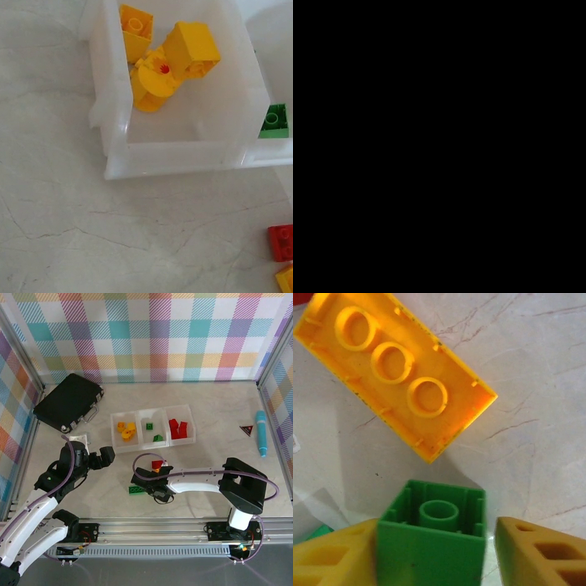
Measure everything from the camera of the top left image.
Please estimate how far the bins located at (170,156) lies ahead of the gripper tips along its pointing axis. 15.7 cm
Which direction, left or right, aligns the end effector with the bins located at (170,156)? Right
